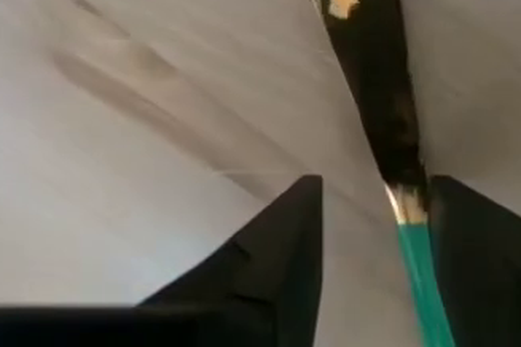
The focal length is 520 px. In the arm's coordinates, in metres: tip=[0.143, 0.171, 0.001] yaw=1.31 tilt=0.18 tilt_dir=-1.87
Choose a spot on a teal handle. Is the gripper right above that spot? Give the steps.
Teal handle: pixel (413, 252)
Going straight down, the gripper lands at: (382, 197)
Offset right in the picture ≈ 0.008 m
Offset up in the picture ≈ -0.009 m
Picture right, in the arm's axes = (cos(yaw), sin(yaw)) = (cos(1.31), sin(1.31)) = (0.258, 0.966)
Picture up, in the arm's axes = (-sin(yaw), cos(yaw)) = (-0.966, 0.258)
Move = offset right × picture right + offset up × picture up = 0.008 × (0.258, 0.966) + (-0.009) × (-0.966, 0.258) = (0.011, 0.005) m
Goal = tip + move = (0.143, 0.171) + (0.011, 0.005) = (0.154, 0.176) m
Length of the move = √(0.011² + 0.005²) = 0.012 m
Lined up (within 0.02 m)? 0.012 < 0.02, so yes
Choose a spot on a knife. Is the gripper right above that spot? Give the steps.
Knife: pixel (359, 31)
Going straight down, the gripper lands at: (382, 197)
Offset right in the picture ≈ -0.005 m
Offset up in the picture ≈ 0.036 m
Picture right, in the arm's axes = (cos(yaw), sin(yaw)) = (cos(1.31), sin(1.31)) = (0.258, 0.966)
Picture up, in the arm's axes = (-sin(yaw), cos(yaw)) = (-0.966, 0.258)
Move = offset right × picture right + offset up × picture up = -0.005 × (0.258, 0.966) + 0.036 × (-0.966, 0.258) = (-0.036, 0.004) m
Goal = tip + move = (0.143, 0.171) + (-0.036, 0.004) = (0.107, 0.175) m
Length of the move = √((-0.036)² + 0.004²) = 0.036 m
Lined up (within 0.02 m)? 0.036 ≥ 0.02, so no
